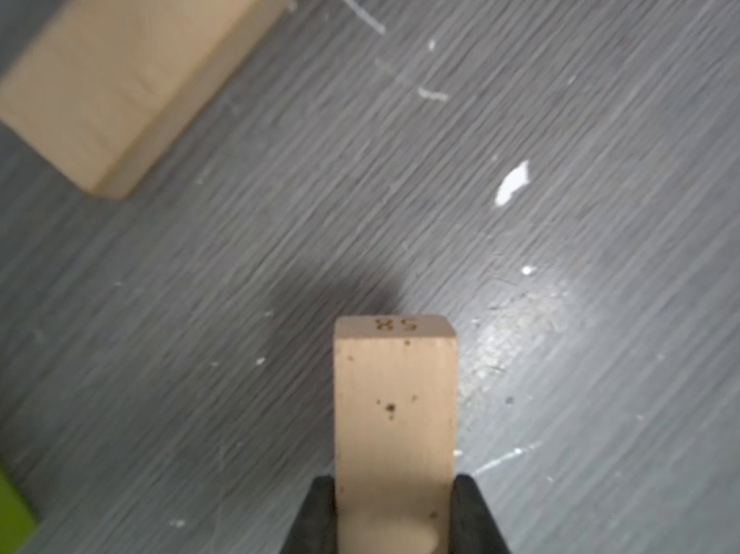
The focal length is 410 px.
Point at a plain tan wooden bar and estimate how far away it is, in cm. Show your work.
Pixel: (393, 352)
Edges: (336, 483), (451, 483)
Size in the image = 451 − 336 = 115 px
Physical size ≈ 2.3 cm
Depth = focal length × physical size / size in the image = 410 × 2.3 / 115 = 8.2 cm
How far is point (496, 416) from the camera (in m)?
0.115
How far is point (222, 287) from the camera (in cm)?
10.0
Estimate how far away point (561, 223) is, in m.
0.112
